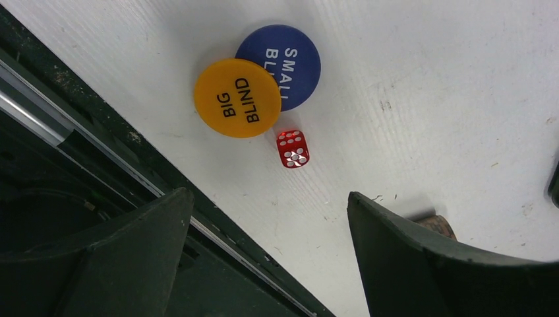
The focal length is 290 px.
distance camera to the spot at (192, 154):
19 cm
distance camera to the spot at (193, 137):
18 cm
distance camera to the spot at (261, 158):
19 cm
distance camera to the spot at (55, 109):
17 cm
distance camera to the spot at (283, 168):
20 cm
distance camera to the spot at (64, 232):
16 cm
